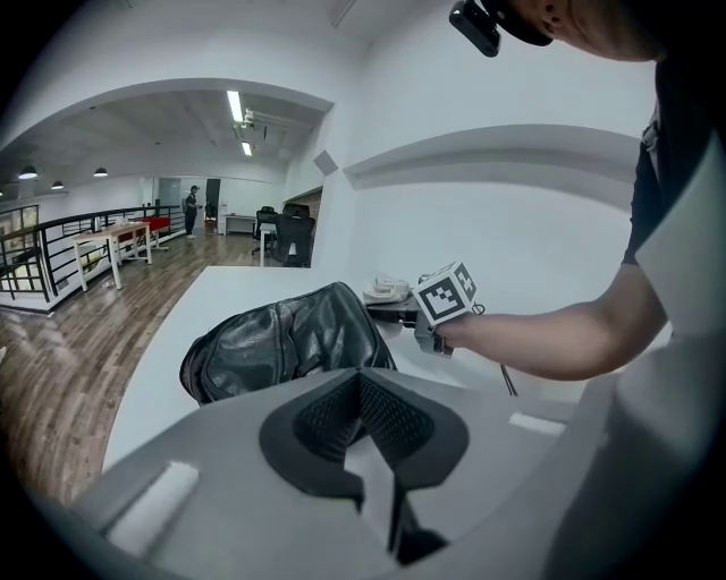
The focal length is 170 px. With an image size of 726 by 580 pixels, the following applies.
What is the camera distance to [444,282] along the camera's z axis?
0.224m

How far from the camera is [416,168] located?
2.774 feet

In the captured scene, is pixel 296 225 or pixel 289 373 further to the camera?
pixel 296 225

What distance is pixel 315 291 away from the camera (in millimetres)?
380

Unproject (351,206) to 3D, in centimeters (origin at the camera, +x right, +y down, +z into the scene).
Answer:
(-4.8, -74.0, 148.9)

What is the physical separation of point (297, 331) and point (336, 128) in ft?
5.600

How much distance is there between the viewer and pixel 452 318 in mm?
248

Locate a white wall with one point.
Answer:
[511,215]

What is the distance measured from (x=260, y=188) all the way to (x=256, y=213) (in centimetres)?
207.3

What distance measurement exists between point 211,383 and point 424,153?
1.152 meters

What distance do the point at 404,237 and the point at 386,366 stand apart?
0.907m

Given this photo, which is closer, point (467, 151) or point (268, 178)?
point (467, 151)

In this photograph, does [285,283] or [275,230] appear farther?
[275,230]

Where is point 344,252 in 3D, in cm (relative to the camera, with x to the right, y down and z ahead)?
(-11.6, -33.6, 162.0)

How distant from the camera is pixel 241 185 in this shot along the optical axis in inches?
173.65

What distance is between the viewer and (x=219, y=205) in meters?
4.361

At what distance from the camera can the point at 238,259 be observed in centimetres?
299.4

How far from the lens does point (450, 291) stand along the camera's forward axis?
0.222 metres
